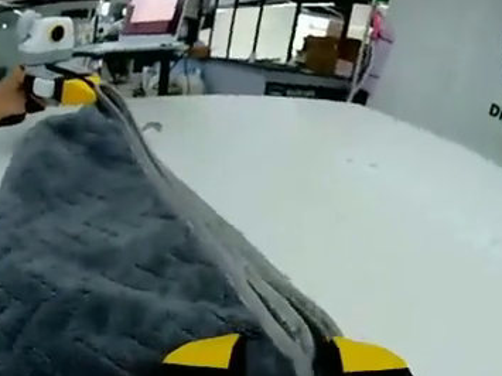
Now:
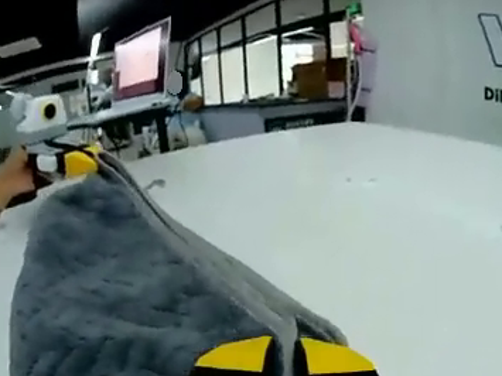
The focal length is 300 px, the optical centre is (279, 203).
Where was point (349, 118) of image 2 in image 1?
[351, 98]
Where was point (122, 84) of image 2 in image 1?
[134, 19]
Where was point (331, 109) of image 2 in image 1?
[334, 86]
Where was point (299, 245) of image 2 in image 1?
[295, 218]
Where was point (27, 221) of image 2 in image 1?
[12, 144]
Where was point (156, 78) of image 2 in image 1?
[170, 20]
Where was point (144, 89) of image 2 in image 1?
[156, 29]
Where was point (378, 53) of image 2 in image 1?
[394, 44]
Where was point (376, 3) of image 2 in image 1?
out of view
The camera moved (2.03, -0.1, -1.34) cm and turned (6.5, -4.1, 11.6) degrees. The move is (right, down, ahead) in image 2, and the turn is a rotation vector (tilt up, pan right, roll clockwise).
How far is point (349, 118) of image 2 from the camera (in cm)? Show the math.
Match in image 1: (351, 98)
Lens distortion: too large to triangulate
Estimated depth: about 261.3 cm
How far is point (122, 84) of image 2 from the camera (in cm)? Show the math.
Match in image 1: (134, 19)
Lens distortion: too large to triangulate
Estimated depth: about 85.0 cm
